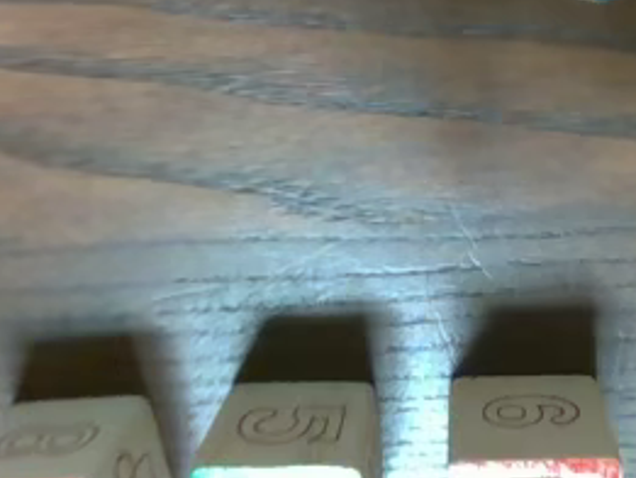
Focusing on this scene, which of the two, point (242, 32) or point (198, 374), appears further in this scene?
point (198, 374)

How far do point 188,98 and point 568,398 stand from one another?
0.089 m

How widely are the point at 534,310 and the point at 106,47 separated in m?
0.091

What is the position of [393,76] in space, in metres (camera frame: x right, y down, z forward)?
(0.014, -0.028, 0.141)

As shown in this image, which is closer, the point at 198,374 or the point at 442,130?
the point at 442,130

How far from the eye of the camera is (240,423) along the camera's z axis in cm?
14.9

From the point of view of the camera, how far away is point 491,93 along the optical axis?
13.8 centimetres

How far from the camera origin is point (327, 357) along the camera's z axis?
0.525 feet

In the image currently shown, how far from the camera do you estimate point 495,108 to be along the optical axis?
139 millimetres

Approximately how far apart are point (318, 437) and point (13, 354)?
69 mm

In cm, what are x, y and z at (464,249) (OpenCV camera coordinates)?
(2.8, 0.2, 14.8)

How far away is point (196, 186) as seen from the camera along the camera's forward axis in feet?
0.503

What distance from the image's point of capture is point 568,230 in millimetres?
144

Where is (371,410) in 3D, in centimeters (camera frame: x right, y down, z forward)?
(1.1, 3.4, 15.5)

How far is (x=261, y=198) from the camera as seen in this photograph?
15.2 cm

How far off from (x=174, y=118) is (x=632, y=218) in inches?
3.36

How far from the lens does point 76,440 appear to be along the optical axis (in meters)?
0.156

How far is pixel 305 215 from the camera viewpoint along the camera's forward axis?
151 mm

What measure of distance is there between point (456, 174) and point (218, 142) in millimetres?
44

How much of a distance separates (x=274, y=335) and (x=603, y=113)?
76 mm
